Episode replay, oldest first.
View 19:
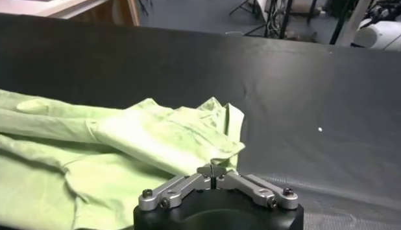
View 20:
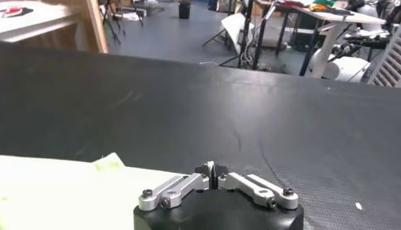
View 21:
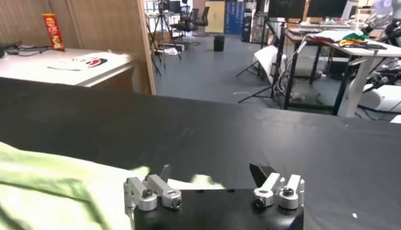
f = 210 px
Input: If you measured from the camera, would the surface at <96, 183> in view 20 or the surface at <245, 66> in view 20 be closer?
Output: The surface at <96, 183> in view 20.
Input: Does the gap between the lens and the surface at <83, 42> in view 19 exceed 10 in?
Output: Yes.
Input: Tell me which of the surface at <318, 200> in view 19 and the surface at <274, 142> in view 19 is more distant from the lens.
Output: The surface at <274, 142> in view 19.
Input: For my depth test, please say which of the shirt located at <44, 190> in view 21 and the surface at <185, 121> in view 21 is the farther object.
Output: The surface at <185, 121> in view 21.
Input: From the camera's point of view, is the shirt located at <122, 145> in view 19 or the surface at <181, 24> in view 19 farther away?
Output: The surface at <181, 24> in view 19.
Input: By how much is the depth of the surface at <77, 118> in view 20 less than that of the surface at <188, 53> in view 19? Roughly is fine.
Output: 8 in.
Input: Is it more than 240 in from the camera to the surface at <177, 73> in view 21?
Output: No.
